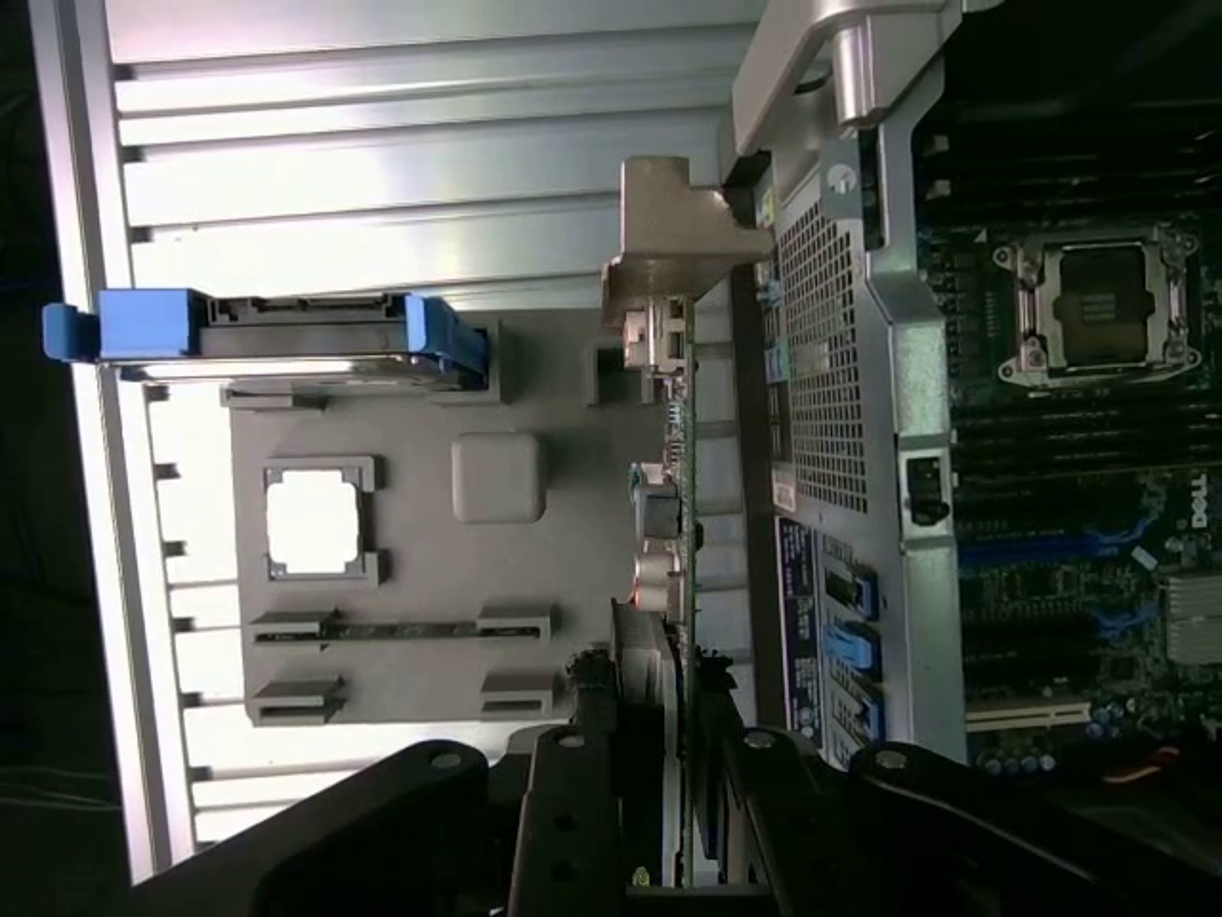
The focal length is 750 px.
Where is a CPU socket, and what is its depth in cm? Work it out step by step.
Position in the image: (1100, 297)
Edges: (1016, 313), (1185, 301)
Size in the image = sqrt((1185 - 1016)**2 + (313 - 301)**2) = 169 px
Physical size ~ 8.5 cm
Distance = focal length * physical size / size in the image = 750 * 8.5 / 169 = 37.7 cm
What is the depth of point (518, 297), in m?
0.381
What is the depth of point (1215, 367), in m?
0.368
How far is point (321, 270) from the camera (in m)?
0.379
